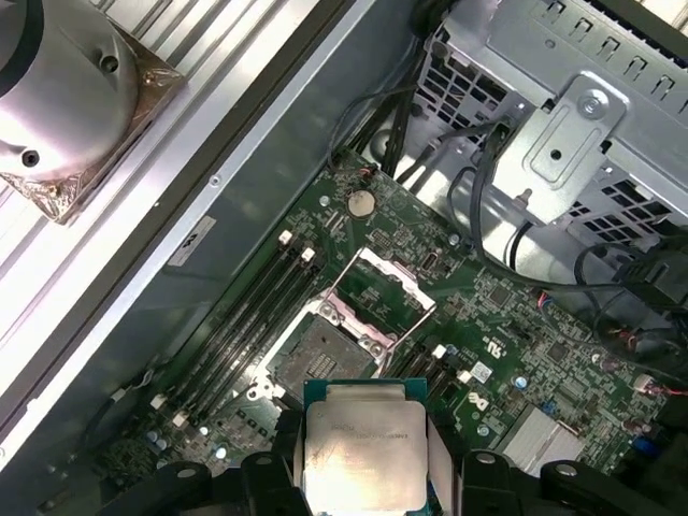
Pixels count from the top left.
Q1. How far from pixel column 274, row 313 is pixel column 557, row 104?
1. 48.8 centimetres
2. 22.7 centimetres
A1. 2.

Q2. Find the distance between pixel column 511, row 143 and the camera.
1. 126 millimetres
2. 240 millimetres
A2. 2.

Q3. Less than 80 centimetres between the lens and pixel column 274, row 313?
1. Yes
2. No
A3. 1.

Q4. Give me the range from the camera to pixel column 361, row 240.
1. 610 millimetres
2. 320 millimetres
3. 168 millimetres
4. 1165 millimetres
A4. 2.

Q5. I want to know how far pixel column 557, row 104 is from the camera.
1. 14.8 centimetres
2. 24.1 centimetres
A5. 2.

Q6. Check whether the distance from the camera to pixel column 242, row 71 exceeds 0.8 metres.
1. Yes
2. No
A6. 2.

